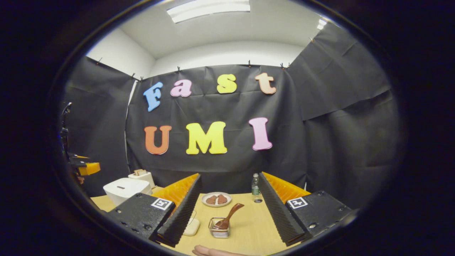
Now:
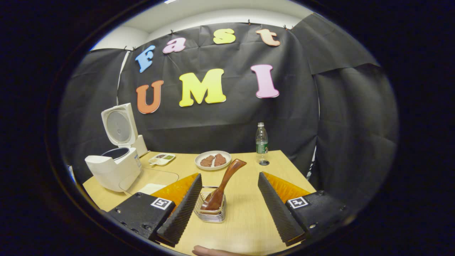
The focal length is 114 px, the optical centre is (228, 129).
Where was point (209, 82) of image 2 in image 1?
[213, 134]
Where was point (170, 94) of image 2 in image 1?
[178, 140]
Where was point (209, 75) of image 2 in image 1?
[212, 128]
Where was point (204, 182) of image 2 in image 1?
[212, 214]
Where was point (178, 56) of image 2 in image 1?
[185, 102]
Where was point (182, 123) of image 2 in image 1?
[189, 167]
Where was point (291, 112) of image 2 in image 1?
[283, 158]
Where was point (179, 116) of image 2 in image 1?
[185, 161]
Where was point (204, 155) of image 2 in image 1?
[208, 195]
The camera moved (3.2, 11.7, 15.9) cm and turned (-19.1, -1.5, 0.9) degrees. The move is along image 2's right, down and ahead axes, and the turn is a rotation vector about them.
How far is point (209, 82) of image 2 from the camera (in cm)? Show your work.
Match in image 1: (213, 134)
Lens distortion: too large to triangulate
Depth ≈ 73.2 cm
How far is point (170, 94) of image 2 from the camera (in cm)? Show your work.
Match in image 1: (178, 140)
Lens distortion: too large to triangulate
Depth ≈ 74.5 cm
